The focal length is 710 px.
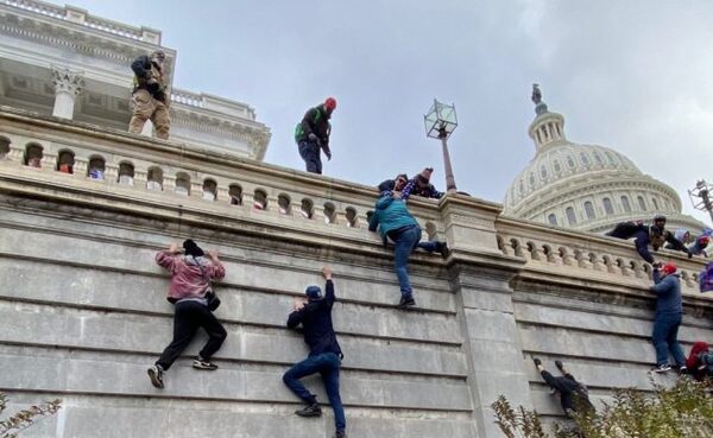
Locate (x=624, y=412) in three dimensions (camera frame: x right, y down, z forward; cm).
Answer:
(278, 201, 731)

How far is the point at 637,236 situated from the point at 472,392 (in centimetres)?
663

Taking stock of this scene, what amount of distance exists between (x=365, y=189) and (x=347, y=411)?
3970mm

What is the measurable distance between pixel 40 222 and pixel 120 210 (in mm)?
1017

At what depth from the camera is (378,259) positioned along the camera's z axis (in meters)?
11.3

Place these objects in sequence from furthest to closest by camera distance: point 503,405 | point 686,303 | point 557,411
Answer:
1. point 686,303
2. point 557,411
3. point 503,405

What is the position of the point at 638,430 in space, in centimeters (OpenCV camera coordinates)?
(278, 209, 696)

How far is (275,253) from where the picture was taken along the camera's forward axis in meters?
10.6

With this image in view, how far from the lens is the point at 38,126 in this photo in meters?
9.94

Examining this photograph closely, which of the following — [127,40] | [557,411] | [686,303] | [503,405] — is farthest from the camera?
[127,40]

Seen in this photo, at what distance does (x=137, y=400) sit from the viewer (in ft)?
28.0

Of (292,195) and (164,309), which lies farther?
(292,195)

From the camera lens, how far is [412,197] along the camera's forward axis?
1238 centimetres

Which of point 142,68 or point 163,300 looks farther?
point 142,68

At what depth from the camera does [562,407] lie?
11.4 meters

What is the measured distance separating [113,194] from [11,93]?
26706 mm

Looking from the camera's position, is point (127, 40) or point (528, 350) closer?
point (528, 350)

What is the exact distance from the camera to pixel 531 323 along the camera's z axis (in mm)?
12148

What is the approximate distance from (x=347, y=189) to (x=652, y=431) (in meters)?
6.46

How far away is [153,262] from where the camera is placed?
31.7ft

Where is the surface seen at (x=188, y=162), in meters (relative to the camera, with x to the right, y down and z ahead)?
(-2.58, -0.88, 10.84)

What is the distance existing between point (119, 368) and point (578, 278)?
8303 mm

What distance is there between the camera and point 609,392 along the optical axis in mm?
12109
